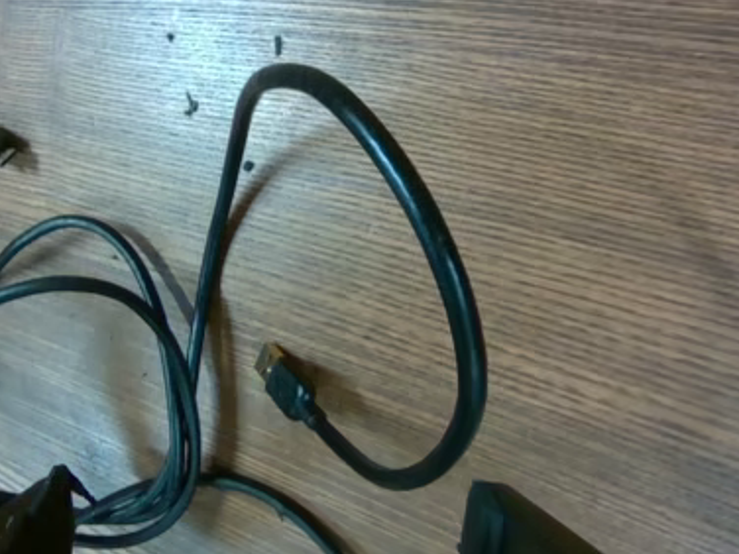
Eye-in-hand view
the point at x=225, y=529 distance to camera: 0.258 m
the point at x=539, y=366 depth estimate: 0.210 m
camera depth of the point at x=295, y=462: 0.243 m
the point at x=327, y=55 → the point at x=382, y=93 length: 0.024 m
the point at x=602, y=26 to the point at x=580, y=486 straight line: 0.138 m
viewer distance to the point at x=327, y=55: 0.217 m
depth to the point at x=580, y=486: 0.211 m
